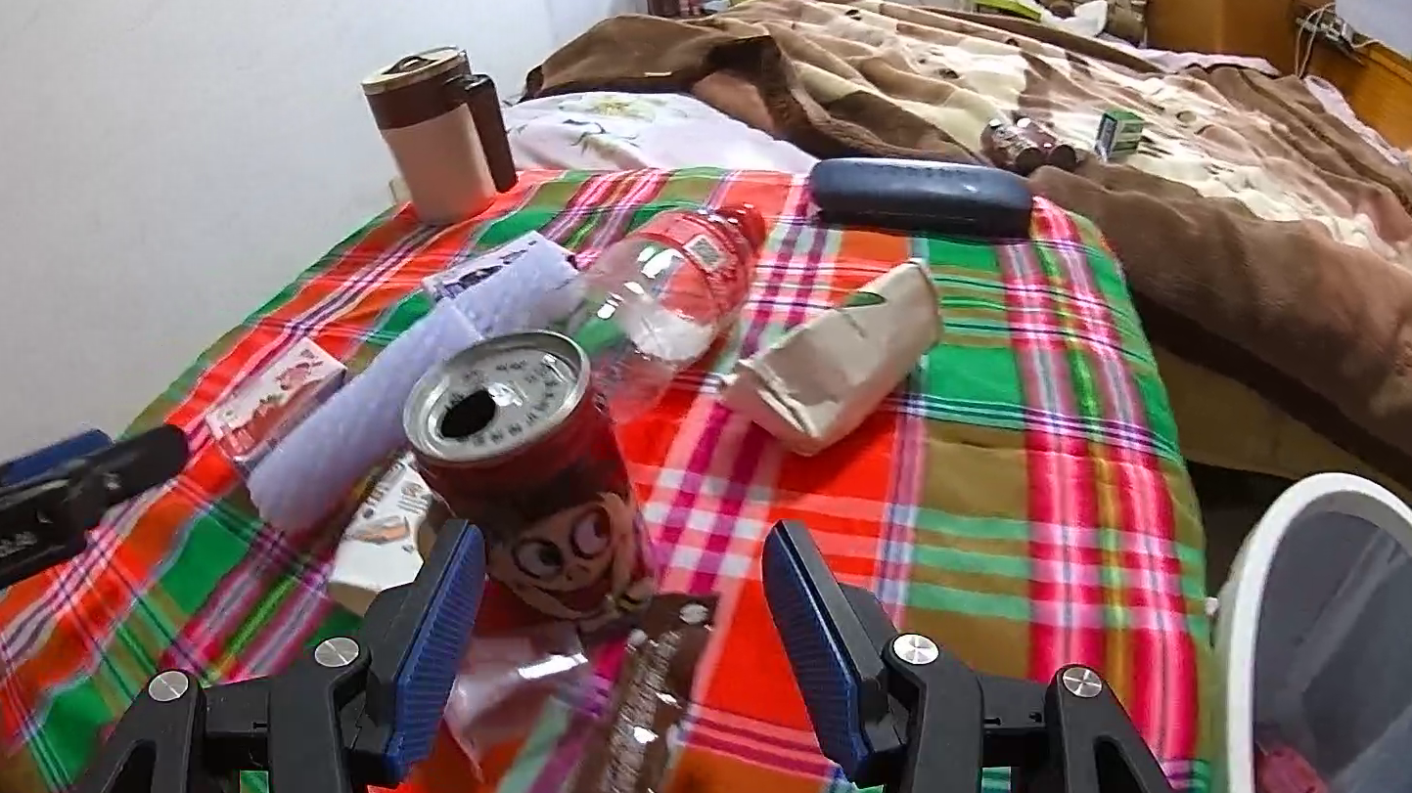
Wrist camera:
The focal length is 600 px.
<question>If a spotlight crossed the photo starting at the right edge, would it light the brown-lidded mug at x=438, y=112 after or before lighting the centre?</question>
<answer>after</answer>
<question>Suppose a cable pulls the can at x=510, y=430 and the brown-lidded mug at x=438, y=112 toward the lens at the same speed. Does the brown-lidded mug at x=438, y=112 arrive first?</question>
<answer>no</answer>
